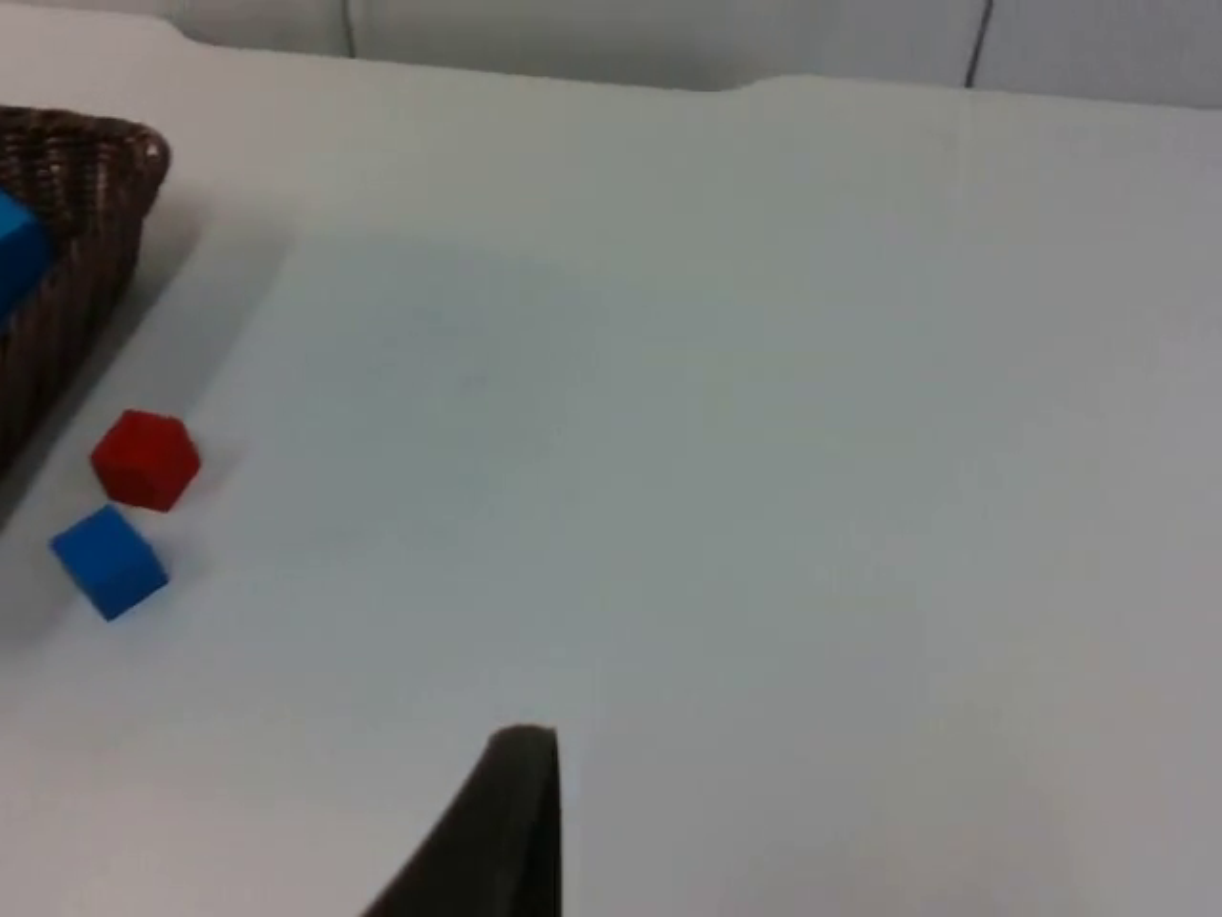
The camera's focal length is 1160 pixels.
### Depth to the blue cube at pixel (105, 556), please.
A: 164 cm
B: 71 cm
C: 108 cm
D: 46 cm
D

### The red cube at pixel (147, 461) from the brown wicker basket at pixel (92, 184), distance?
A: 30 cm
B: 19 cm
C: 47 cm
B

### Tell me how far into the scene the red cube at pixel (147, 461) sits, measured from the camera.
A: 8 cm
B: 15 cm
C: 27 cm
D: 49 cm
D

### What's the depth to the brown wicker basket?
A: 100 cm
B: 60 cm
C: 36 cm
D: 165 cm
B

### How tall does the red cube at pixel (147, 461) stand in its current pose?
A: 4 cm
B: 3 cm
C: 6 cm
B

